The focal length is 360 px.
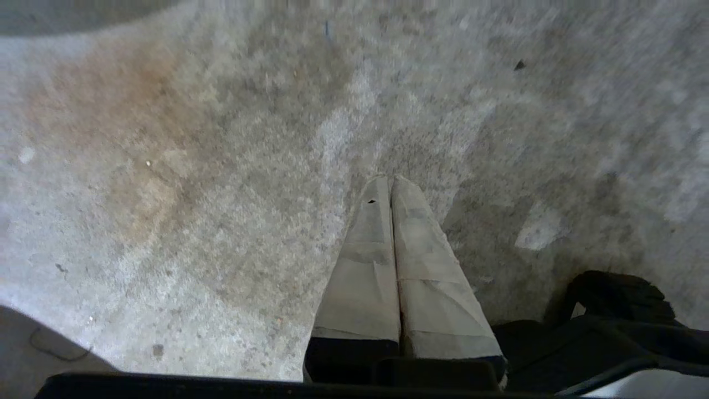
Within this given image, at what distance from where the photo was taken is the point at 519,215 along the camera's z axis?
1.635 feet

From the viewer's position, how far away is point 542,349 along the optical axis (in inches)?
13.42

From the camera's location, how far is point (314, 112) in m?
0.476

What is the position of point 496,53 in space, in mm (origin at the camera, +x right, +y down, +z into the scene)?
(179, -192, 453)

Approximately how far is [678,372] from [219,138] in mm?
527

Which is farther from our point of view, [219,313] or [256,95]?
[219,313]

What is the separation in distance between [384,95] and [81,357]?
625 mm

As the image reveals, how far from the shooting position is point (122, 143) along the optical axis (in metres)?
0.494

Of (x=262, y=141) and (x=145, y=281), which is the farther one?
(x=145, y=281)

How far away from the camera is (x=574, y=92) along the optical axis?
1.510 feet

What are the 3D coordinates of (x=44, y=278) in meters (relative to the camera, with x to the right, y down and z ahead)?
(-0.474, 0.112, 0.545)

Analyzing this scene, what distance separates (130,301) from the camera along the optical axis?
1.798 feet

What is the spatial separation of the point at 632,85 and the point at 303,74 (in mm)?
422

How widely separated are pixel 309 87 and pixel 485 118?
0.768ft

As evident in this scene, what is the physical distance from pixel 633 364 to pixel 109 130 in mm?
634

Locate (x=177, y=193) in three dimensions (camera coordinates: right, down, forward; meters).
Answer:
(-0.250, -0.017, 0.506)

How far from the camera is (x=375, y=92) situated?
1.535ft

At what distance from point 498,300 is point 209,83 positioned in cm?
50.6

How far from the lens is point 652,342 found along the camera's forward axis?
0.322m

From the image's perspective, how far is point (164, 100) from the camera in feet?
1.570
